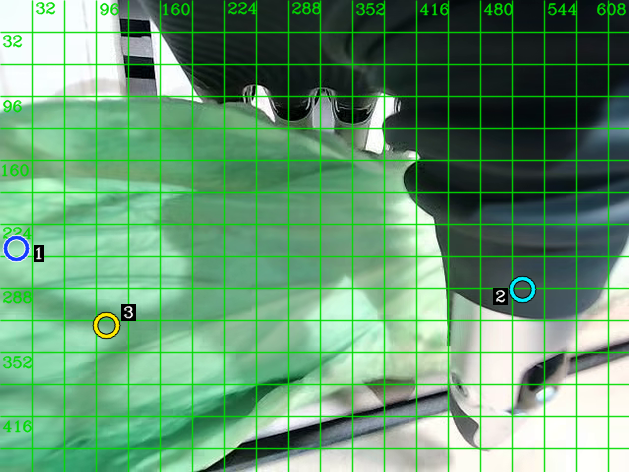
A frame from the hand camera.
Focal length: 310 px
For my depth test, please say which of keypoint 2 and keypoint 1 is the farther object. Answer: keypoint 1
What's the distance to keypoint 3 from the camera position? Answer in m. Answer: 0.095
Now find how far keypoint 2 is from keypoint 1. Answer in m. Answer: 0.140
